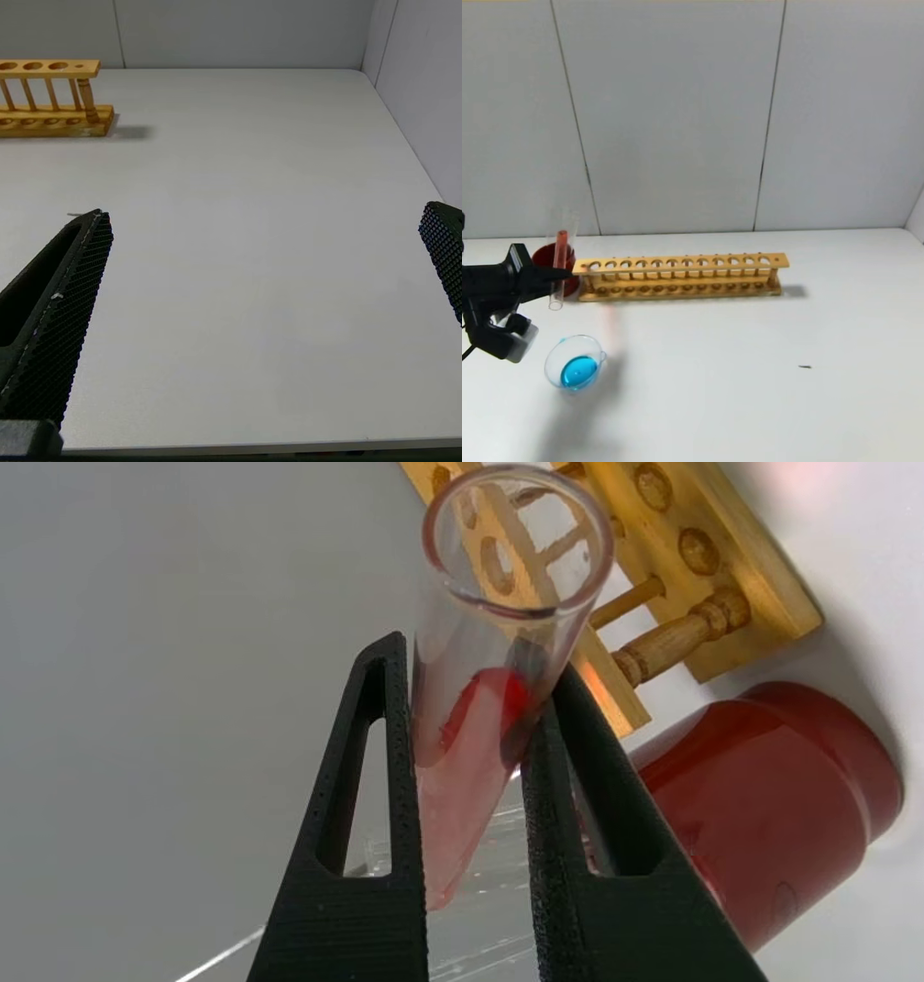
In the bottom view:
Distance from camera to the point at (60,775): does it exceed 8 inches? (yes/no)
yes

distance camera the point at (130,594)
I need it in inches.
16 inches

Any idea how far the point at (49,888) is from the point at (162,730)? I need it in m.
0.10 metres

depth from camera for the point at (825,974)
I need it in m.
0.37 metres

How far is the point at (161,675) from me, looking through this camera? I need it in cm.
40 centimetres

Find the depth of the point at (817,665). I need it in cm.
27 centimetres

